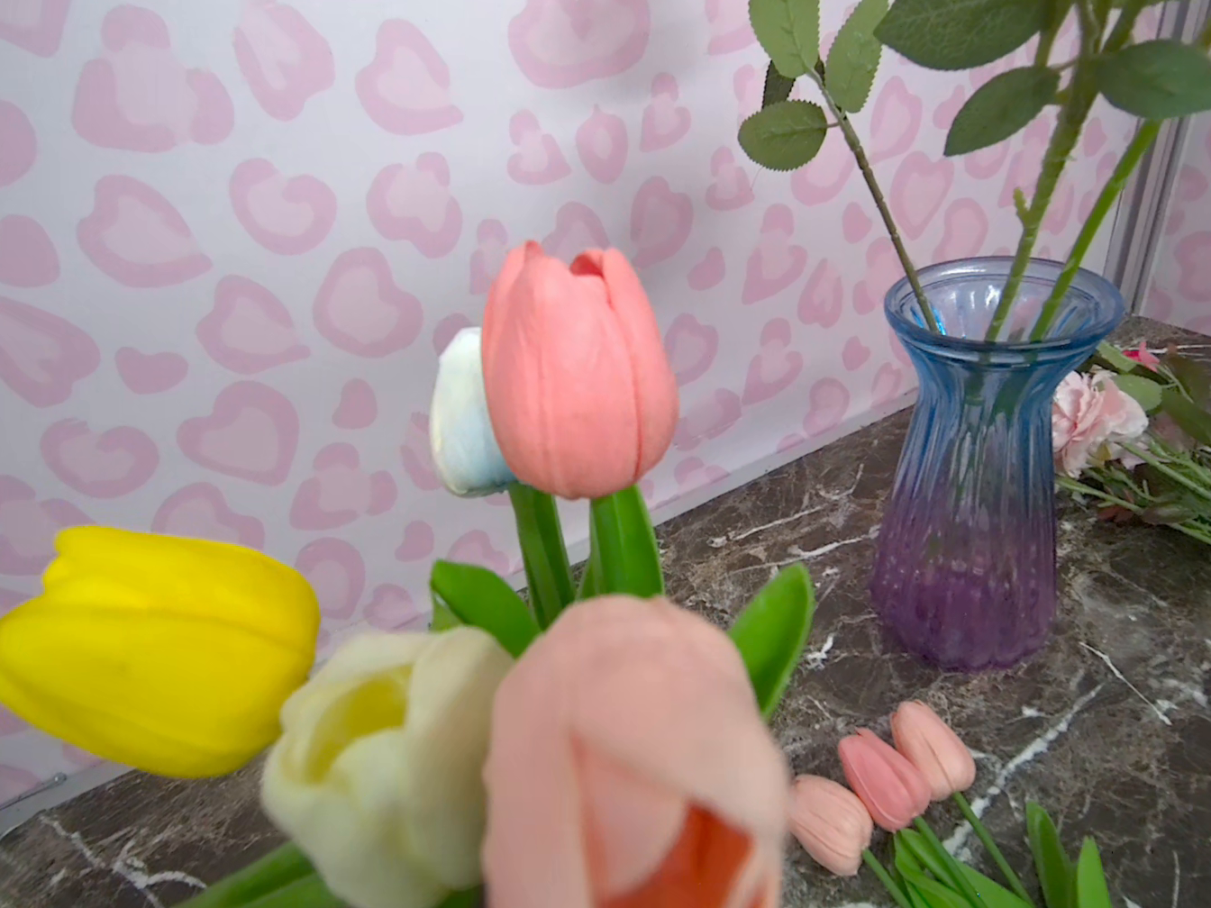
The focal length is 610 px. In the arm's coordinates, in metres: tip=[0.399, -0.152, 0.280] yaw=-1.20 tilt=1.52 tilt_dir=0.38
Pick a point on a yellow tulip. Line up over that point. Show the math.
Yellow tulip: pixel (154, 659)
Going straight down, the gripper lands: below the image
Error right in the image: about -0.064 m
Error up in the image: about 0.002 m
Image right, in the arm's axes = (cos(yaw), sin(yaw)) = (cos(-1.20), sin(-1.20)) = (0.362, -0.932)
Image up, in the arm's axes = (-sin(yaw), cos(yaw)) = (0.932, 0.362)
Move = error right * image right + error up * image up = -0.064 * (0.362, -0.932) + 0.002 * (0.932, 0.362) = (-0.021, 0.060) m
Target = tip + move = (0.399, -0.152) + (-0.021, 0.060) = (0.378, -0.092) m
Length of the move = sqrt((-0.021)^2 + 0.060^2) = 0.064 m
Lined up already (within 0.02 m)? 0.064 >= 0.02, so no
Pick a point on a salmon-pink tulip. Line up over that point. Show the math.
Salmon-pink tulip: pixel (695, 780)
Going straight down, the gripper lands: below the image
Error right in the image: about 0.014 m
Error up in the image: about -0.023 m, ignoring height (the point only appears above the landing spot because of the viewpoint)
Image right, in the arm's axes = (cos(yaw), sin(yaw)) = (cos(-1.20), sin(-1.20)) = (0.362, -0.932)
Image up, in the arm's axes = (-sin(yaw), cos(yaw)) = (0.932, 0.362)
Move = error right * image right + error up * image up = 0.014 * (0.362, -0.932) + (-0.023) * (0.932, 0.362) = (-0.016, -0.021) m
Target = tip + move = (0.399, -0.152) + (-0.016, -0.021) = (0.383, -0.173) m
Length of the move = sqrt((-0.016)^2 + (-0.021)^2) = 0.026 m
Lined up already (within 0.02 m)? 0.026 >= 0.02, so no
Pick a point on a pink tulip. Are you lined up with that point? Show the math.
Pink tulip: pixel (575, 359)
Going straight down, the gripper lands: below the image
Error right in the image: about 0.003 m
Error up in the image: about 0.030 m
Image right, in the arm's axes = (cos(yaw), sin(yaw)) = (cos(-1.20), sin(-1.20)) = (0.362, -0.932)
Image up, in the arm's axes = (-sin(yaw), cos(yaw)) = (0.932, 0.362)
Move = error right * image right + error up * image up = 0.003 * (0.362, -0.932) + 0.030 * (0.932, 0.362) = (0.029, 0.008) m
Target = tip + move = (0.399, -0.152) + (0.029, 0.008) = (0.428, -0.144) m
Length of the move = sqrt(0.029^2 + 0.008^2) = 0.030 m
Lined up (within 0.02 m)? 0.030 >= 0.02, so no
